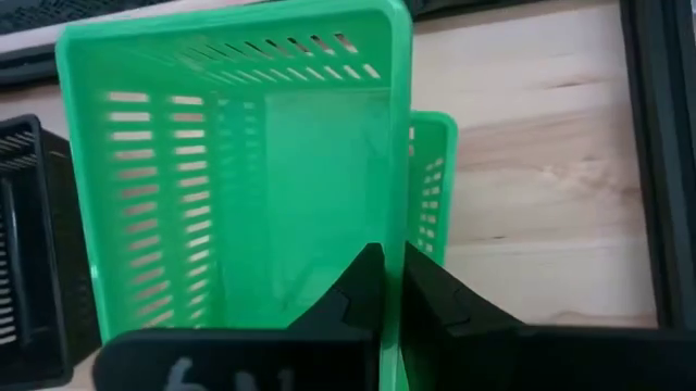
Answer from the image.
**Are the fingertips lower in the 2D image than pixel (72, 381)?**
no

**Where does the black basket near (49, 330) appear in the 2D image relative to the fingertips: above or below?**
below

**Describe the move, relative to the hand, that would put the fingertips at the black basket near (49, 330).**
0.236 metres left, then 0.130 metres down, then 0.113 metres forward

